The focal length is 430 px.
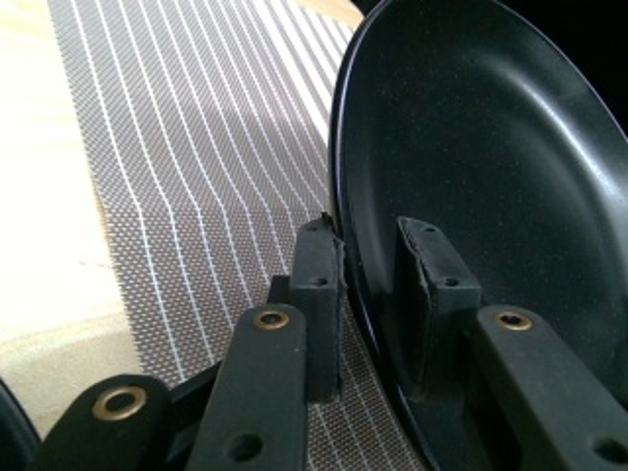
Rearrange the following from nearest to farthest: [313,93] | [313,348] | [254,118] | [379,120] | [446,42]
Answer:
[313,348] → [379,120] → [446,42] → [254,118] → [313,93]

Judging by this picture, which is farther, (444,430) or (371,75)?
(371,75)

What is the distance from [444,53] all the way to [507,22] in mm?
42

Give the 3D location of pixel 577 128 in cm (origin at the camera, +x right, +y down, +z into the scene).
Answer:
(14.1, -5.7, 22.0)

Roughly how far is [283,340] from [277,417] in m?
0.016

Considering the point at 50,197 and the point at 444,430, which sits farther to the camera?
the point at 50,197

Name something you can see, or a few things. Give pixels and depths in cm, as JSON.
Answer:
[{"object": "mat", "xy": [201, 148], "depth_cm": 22.2}, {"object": "plate", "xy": [503, 185], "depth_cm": 19.5}]

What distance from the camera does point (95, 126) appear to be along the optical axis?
7.46 inches

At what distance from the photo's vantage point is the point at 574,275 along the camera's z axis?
0.195 meters

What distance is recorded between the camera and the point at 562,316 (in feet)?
0.601

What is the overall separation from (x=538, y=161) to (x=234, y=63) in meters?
0.194

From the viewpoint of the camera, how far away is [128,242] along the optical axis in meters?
0.170

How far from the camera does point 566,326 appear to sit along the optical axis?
18.2 cm

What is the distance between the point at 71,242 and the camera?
157 millimetres

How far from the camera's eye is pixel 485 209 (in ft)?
0.613

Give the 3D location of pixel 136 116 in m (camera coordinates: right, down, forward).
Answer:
(-0.085, -0.057, 0.207)

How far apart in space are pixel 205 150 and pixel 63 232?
86 millimetres

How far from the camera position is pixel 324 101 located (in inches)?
12.91
